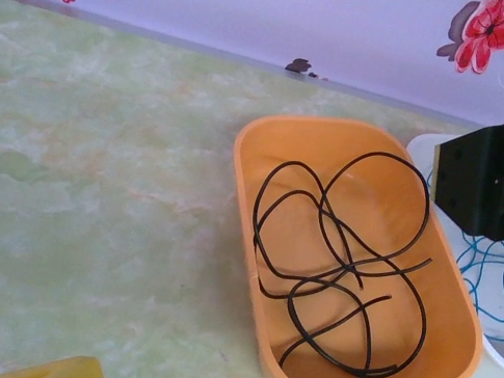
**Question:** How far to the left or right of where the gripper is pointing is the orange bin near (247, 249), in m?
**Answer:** left 0.041

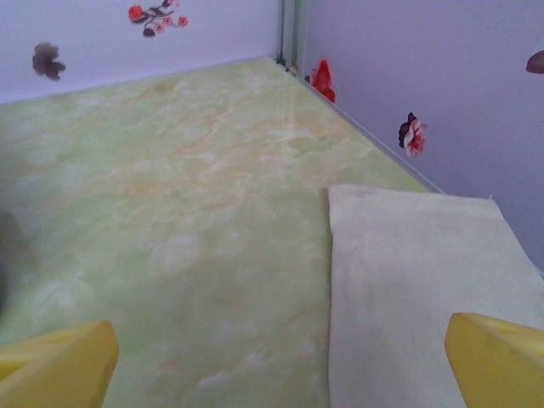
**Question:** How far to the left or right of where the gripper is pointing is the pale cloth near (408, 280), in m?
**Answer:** right 0.079

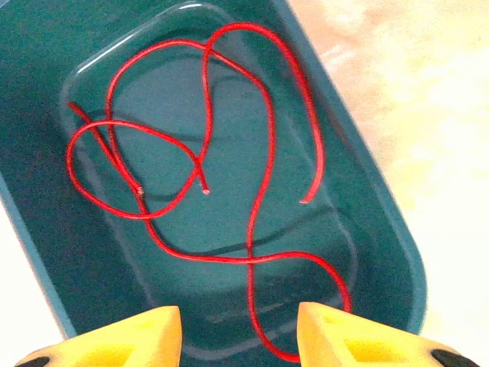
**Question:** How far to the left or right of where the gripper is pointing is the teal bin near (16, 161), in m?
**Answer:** left 0.119

